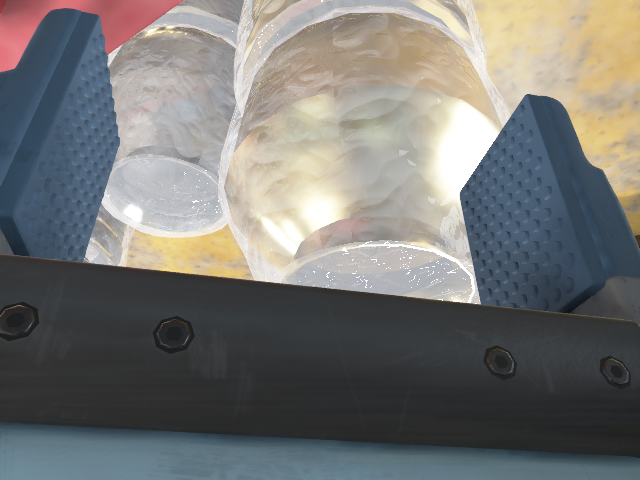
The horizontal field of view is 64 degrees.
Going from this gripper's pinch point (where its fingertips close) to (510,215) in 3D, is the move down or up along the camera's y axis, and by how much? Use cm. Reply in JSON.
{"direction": "down", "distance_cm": 2.4}

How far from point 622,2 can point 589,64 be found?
194 mm

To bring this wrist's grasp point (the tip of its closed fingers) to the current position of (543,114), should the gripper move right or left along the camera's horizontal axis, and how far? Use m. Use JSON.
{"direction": "right", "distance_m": 0.053}

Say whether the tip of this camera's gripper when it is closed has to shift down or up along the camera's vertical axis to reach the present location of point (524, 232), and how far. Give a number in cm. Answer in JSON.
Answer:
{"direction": "down", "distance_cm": 2.8}

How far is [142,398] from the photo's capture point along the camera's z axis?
58 mm

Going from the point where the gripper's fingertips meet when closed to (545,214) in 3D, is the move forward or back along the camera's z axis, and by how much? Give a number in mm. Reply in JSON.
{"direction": "back", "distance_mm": 21}

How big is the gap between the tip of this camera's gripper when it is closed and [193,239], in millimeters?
2217

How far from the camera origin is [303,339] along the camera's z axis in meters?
0.066

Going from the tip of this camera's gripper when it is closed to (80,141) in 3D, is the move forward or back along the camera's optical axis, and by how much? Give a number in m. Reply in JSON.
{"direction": "back", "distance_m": 0.028}

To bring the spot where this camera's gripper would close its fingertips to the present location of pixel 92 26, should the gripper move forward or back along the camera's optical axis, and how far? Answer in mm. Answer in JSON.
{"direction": "back", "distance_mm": 26}

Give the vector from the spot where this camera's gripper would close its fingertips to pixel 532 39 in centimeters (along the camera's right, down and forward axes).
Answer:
(60.5, -53.8, 132.7)

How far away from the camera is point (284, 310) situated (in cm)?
6.7

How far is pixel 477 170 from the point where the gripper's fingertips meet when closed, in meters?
0.047

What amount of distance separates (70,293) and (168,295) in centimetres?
1.1

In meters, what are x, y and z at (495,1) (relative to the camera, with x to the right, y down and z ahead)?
(0.466, -0.633, 1.362)

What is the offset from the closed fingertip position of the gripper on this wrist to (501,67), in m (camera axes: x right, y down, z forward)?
(0.544, -0.485, 1.404)

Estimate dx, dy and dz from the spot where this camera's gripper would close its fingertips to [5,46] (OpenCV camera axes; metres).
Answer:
(-0.345, -0.183, 0.437)

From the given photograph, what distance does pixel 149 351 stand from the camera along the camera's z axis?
0.061 meters

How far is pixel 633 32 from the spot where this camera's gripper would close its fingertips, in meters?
1.670
